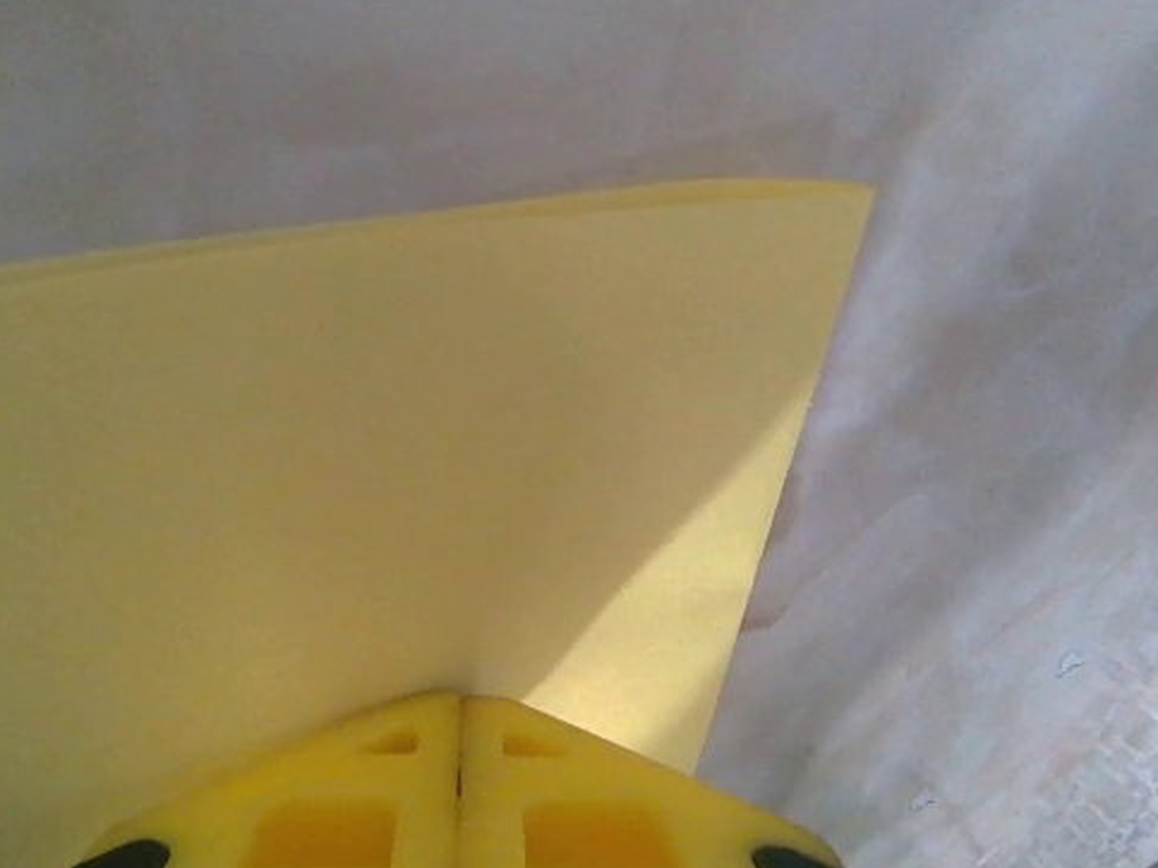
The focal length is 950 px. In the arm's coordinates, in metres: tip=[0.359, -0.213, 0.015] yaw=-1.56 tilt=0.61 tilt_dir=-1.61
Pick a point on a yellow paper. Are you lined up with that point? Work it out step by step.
Yellow paper: at (65, 535)
Where the gripper would land, going straight down: (451, 736)
Offset right in the image ≈ -0.032 m
Offset up in the image ≈ 0.037 m
Image right, in the arm's axes = (cos(yaw), sin(yaw)) = (cos(-1.56), sin(-1.56)) = (0.011, -1.000)
Image up, in the arm's axes = (-sin(yaw), cos(yaw)) = (1.000, 0.011)
Move = offset right × image right + offset up × image up = -0.032 × (0.011, -1.000) + 0.037 × (1.000, 0.011) = (0.037, 0.032) m
New position = tip + move = (0.359, -0.213) + (0.037, 0.032) = (0.396, -0.181) m
Length of the move = √(0.037² + 0.032²) = 0.049 m
Lined up (within 0.02 m)? 0.049 ≥ 0.02, so no
